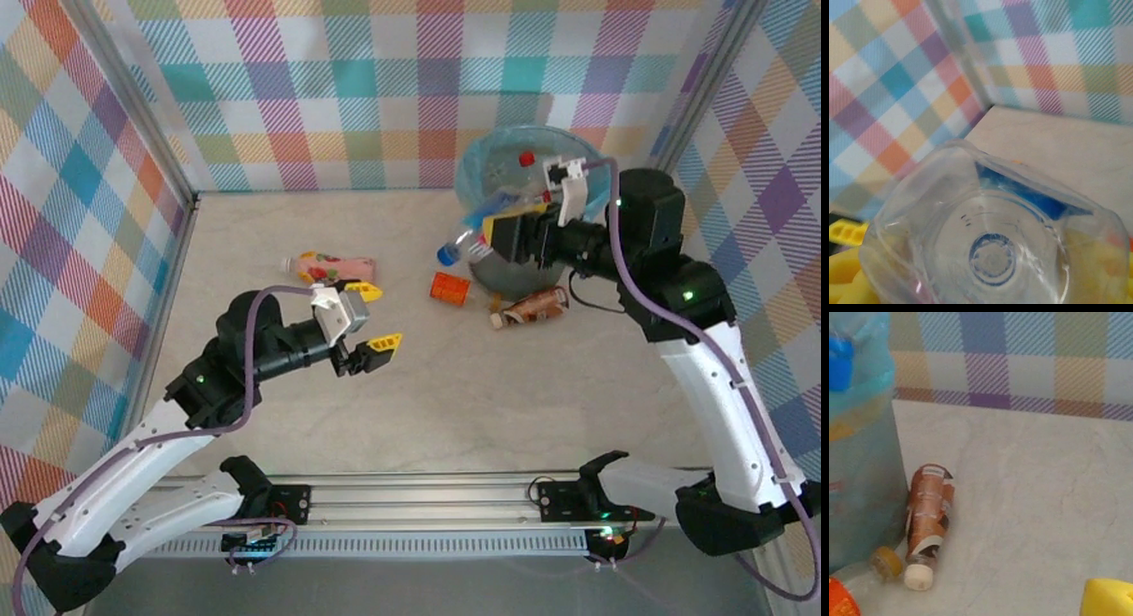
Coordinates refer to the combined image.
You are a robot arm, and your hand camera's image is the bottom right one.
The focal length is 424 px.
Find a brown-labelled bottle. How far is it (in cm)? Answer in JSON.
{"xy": [929, 505], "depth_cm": 52.9}
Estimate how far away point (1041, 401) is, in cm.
82.1
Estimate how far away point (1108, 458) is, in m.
0.62
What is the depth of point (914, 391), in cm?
94.4
